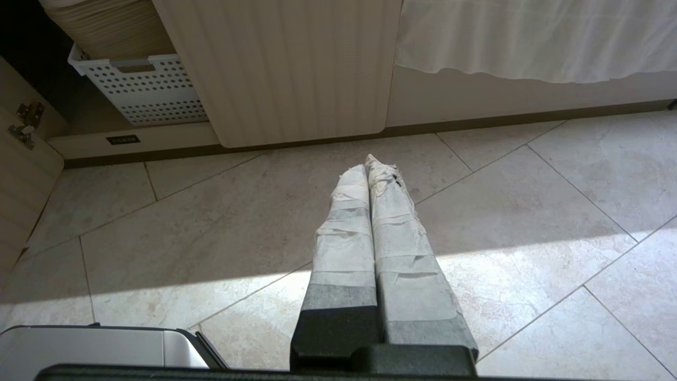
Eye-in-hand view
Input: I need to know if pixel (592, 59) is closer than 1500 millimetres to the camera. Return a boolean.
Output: True
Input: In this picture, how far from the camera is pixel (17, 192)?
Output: I'd say 704 millimetres.
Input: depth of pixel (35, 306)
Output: Pixel (35, 306) sits about 694 millimetres away.
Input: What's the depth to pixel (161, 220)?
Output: About 795 millimetres.
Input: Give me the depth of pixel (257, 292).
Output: The camera is 695 millimetres from pixel (257, 292).
